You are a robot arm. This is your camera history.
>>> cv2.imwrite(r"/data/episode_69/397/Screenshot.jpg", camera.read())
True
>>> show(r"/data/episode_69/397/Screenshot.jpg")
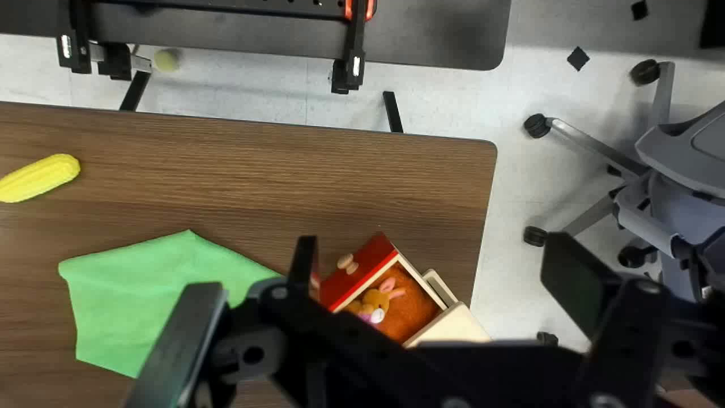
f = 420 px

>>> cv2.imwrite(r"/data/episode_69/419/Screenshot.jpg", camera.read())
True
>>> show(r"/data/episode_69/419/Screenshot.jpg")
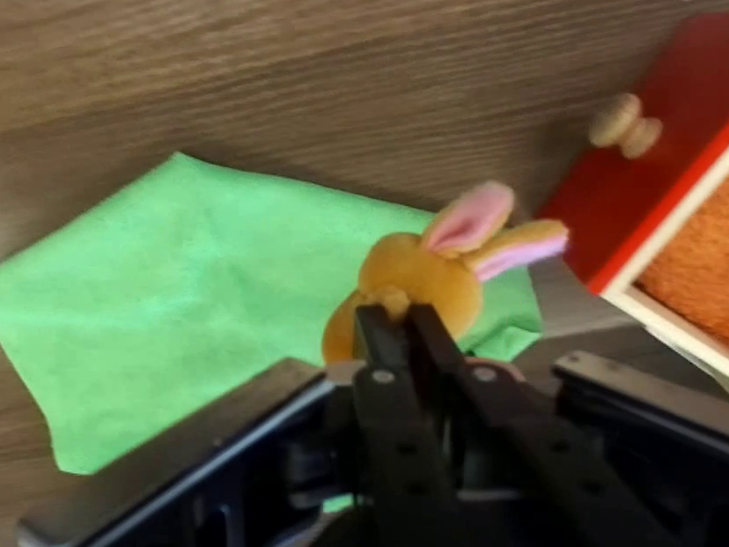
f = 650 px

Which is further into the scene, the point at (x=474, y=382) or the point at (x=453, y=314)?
The point at (x=453, y=314).
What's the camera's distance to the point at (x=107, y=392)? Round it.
38 cm.
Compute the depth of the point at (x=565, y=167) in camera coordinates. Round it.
34 cm.
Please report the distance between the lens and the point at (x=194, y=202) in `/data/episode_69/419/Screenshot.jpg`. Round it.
33 cm.
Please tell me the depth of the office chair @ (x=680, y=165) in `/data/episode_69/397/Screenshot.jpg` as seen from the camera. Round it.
82 cm.
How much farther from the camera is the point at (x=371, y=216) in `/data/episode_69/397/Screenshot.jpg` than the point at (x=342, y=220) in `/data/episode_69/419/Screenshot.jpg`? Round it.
22 cm.
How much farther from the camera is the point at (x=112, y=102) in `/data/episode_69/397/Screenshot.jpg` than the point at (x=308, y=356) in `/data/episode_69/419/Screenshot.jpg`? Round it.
72 cm.
